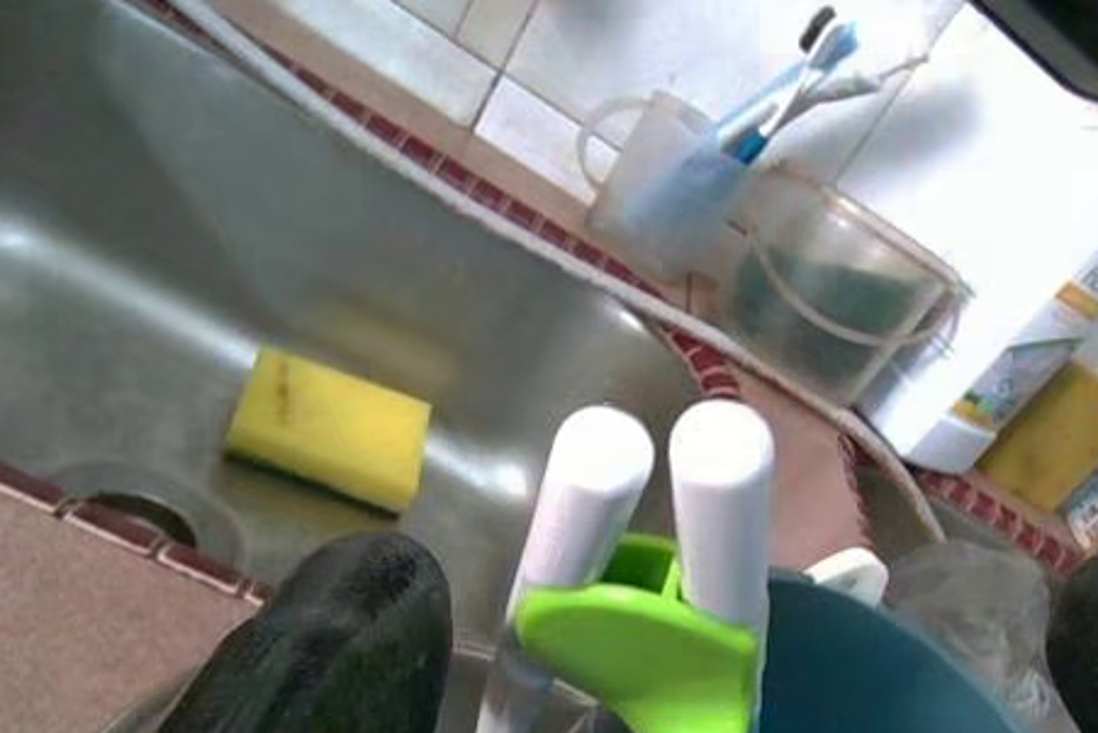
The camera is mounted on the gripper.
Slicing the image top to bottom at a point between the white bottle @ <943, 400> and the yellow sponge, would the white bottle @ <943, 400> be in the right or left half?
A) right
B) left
A)
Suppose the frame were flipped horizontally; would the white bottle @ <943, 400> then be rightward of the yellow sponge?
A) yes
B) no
B)
